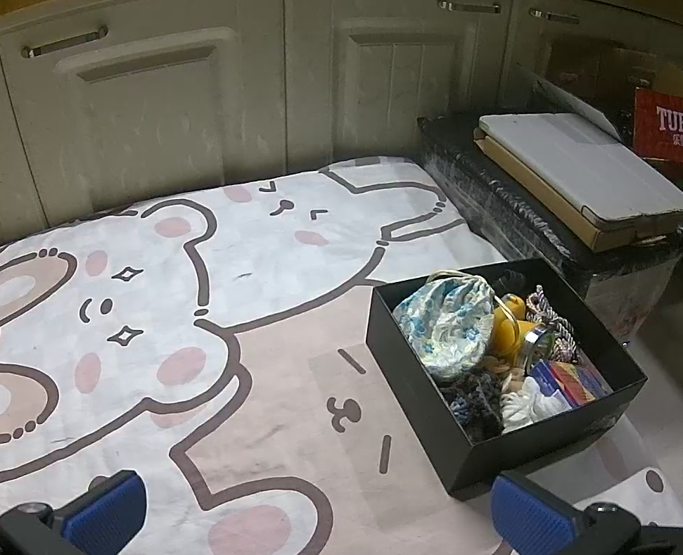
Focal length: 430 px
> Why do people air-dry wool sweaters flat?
Hanging a wet wool sweater can stretch it out of shape.
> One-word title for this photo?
Oddments
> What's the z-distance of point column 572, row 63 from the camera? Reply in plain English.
Close to 78.0 centimeters.
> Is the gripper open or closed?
Wide open
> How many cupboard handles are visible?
Three handles
